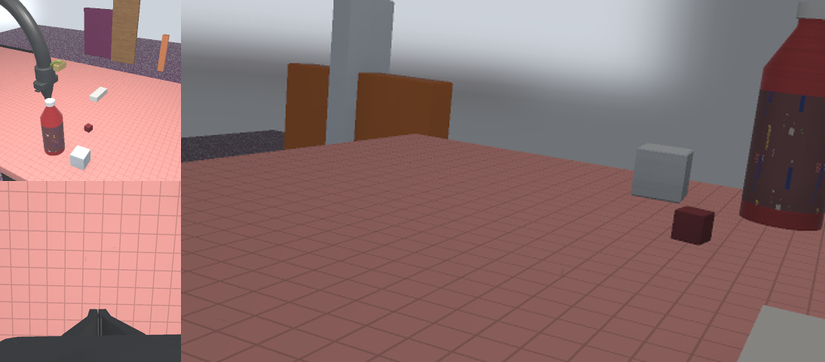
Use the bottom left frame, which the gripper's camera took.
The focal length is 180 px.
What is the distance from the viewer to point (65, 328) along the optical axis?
22.2cm

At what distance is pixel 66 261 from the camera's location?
8.32 inches

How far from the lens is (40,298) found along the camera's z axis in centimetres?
21.6

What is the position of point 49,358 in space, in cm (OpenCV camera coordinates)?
(-1.3, 2.7, 5.5)

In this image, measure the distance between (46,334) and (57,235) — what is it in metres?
0.123

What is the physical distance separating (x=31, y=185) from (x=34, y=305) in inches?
5.51

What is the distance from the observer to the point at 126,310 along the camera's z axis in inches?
8.68

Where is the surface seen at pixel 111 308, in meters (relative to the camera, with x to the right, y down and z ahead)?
(0.025, 0.046, 0.220)

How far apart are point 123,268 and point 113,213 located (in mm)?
65

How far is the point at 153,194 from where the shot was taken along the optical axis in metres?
0.203

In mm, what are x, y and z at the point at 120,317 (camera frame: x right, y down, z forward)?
(38, 58, 222)

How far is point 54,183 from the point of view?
7.85 inches

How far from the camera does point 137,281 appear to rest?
8.51 inches

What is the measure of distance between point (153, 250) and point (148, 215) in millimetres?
41

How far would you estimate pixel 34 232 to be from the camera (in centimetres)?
20.6

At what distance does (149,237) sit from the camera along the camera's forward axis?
0.210m
